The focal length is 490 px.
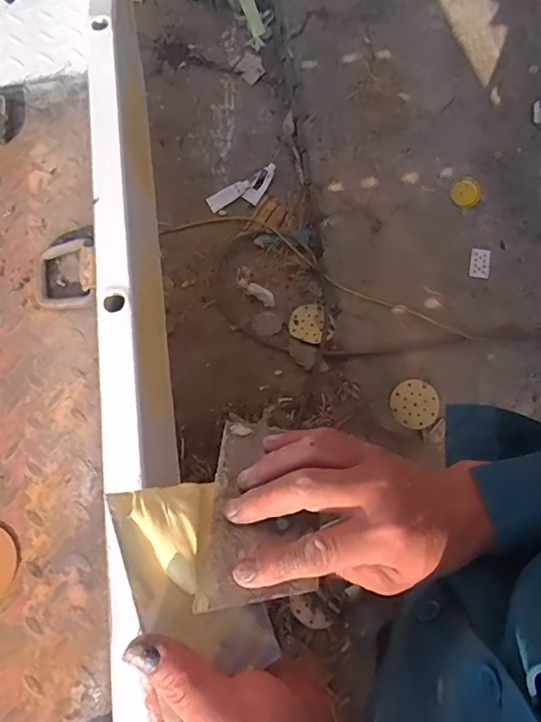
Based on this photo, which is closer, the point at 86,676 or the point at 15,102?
the point at 86,676

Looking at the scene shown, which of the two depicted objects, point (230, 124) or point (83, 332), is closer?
point (83, 332)

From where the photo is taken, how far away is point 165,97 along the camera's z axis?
1.722 meters

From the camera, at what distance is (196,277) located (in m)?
1.580

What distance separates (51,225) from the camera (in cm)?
61.4

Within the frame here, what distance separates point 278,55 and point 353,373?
1.200 meters

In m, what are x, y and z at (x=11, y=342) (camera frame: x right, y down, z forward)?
(-0.289, -0.023, 0.579)

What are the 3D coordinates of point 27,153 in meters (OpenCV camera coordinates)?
(-0.316, -0.272, 0.651)

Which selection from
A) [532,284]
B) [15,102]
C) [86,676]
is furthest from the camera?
[532,284]

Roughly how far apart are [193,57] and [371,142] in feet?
2.606

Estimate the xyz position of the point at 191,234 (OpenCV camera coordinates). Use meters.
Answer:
(-0.256, -0.416, 1.612)

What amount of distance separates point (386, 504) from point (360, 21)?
166.9cm

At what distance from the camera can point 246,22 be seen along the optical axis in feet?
5.717

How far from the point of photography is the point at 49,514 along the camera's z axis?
52.5 centimetres

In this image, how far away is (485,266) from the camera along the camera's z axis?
1392 millimetres

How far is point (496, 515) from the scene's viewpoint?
0.344m

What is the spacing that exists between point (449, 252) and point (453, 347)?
0.941ft

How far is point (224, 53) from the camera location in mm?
1729

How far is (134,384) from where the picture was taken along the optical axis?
0.497 m

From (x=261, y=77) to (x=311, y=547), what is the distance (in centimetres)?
181.5

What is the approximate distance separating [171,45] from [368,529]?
6.355 ft

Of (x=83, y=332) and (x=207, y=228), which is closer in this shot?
(x=83, y=332)

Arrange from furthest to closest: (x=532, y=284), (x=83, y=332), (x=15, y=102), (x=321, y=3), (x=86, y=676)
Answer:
1. (x=321, y=3)
2. (x=532, y=284)
3. (x=15, y=102)
4. (x=83, y=332)
5. (x=86, y=676)
